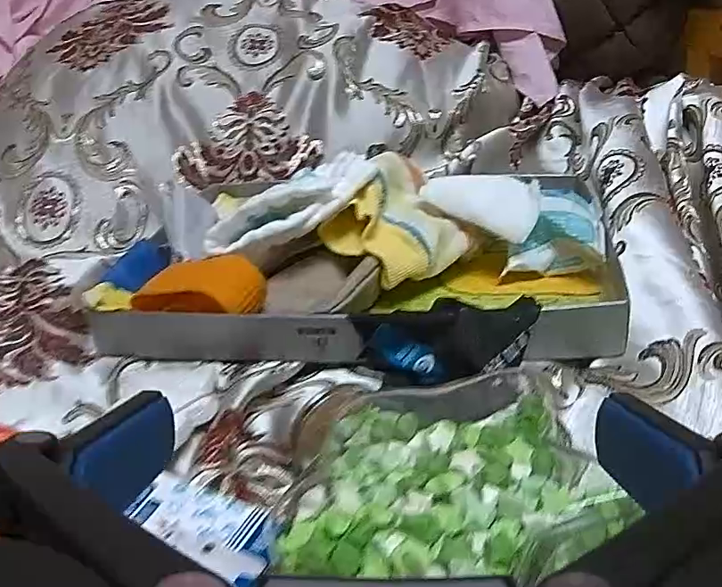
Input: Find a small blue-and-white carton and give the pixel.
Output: column 199, row 516
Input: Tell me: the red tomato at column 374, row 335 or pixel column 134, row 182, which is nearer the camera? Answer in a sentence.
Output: I can't tell, because I don't see any red tomato.
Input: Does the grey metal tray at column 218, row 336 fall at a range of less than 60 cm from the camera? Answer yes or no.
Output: Yes.
